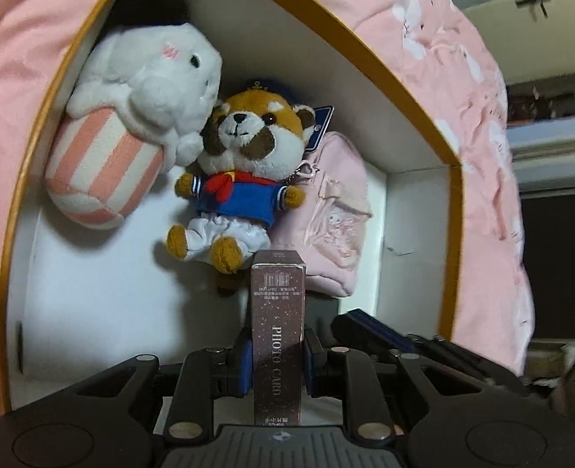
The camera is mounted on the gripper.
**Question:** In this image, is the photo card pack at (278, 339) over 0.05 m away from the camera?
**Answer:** yes

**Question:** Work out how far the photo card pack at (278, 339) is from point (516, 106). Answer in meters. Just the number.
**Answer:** 4.558

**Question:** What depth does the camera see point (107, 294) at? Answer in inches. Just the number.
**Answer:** 6.2

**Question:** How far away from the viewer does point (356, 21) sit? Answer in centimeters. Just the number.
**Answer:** 29.4

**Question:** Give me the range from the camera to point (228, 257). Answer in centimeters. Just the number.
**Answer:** 15.2

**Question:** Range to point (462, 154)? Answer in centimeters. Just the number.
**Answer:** 50.7

